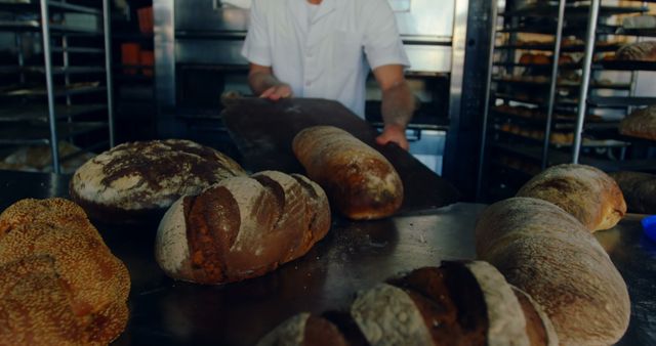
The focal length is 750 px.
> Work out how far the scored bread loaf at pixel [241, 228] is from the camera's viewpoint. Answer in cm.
The scored bread loaf at pixel [241, 228] lies at roughly 105.3 cm from the camera.
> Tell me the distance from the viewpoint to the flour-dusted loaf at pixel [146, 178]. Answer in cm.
From the lens, the flour-dusted loaf at pixel [146, 178] is about 123.7 cm away.
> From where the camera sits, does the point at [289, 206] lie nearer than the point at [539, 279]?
no
